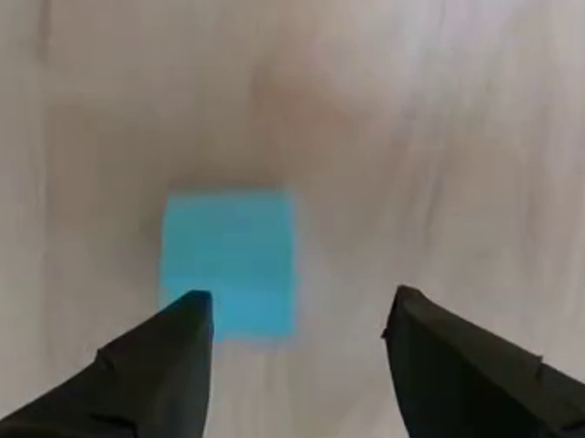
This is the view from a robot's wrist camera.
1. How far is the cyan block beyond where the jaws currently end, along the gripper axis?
0.012 metres
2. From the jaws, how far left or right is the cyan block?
left 0.016 metres
